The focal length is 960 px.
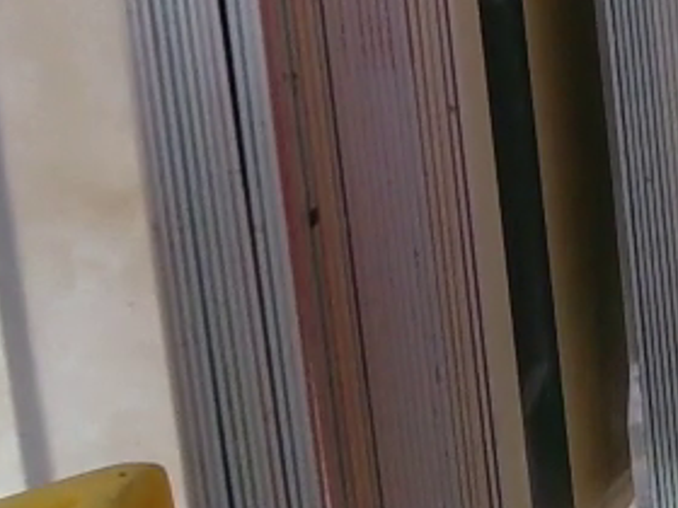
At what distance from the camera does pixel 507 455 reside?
94 mm

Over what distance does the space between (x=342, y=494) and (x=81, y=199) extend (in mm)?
86

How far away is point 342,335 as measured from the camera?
95mm

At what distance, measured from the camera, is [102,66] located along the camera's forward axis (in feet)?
0.529

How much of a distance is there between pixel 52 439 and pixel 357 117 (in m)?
0.105

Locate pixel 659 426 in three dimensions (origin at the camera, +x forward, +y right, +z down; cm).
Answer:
(10.3, 3.5, 1.9)

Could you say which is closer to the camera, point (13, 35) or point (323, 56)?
point (323, 56)

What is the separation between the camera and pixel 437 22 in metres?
0.088

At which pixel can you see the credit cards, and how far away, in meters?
(424, 262), 0.093 meters

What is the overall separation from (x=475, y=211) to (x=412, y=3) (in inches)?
0.82

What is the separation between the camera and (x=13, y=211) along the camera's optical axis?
16.6 centimetres

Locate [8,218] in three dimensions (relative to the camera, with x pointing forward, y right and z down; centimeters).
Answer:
(16.7, -5.4, -0.6)

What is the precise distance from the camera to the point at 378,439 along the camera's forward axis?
96mm

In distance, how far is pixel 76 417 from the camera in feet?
0.565

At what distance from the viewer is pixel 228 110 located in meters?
0.083

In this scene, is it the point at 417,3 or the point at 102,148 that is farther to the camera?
the point at 102,148

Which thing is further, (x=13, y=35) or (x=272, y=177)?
(x=13, y=35)

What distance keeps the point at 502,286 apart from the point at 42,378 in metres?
0.104
